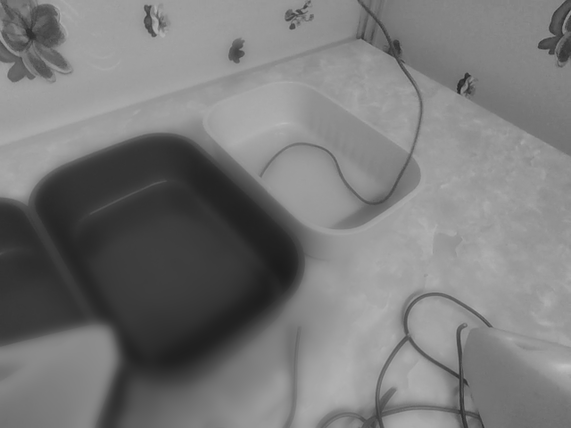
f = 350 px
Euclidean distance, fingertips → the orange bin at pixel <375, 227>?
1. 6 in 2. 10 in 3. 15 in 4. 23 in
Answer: 2
